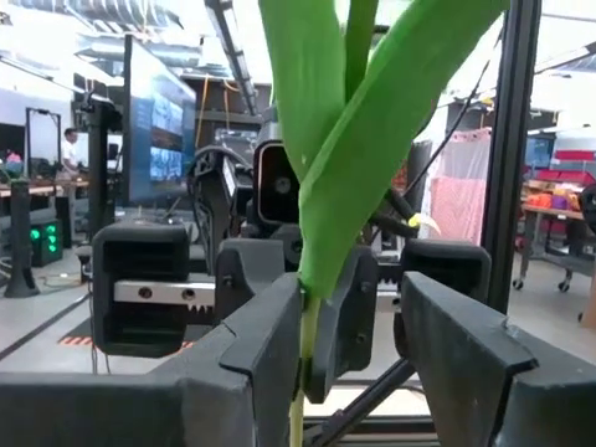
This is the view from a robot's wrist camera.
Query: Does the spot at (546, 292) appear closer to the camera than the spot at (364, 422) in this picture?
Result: No
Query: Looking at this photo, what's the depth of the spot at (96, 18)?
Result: 4.11m.
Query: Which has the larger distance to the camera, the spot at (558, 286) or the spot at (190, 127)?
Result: The spot at (558, 286), I'd say.
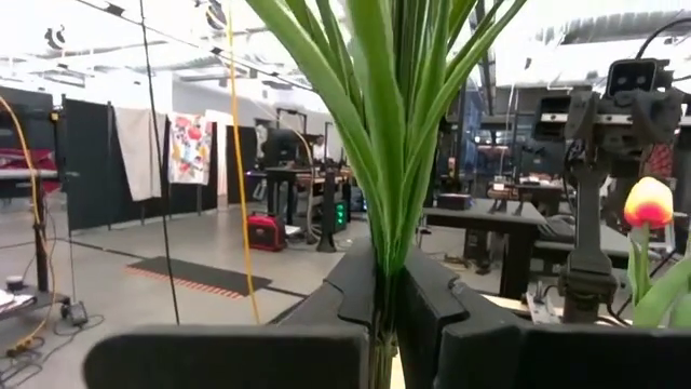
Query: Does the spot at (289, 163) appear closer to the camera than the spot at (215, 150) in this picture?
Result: Yes
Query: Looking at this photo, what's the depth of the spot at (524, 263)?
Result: 1.27m.
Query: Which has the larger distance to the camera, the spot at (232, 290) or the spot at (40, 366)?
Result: The spot at (232, 290), I'd say.
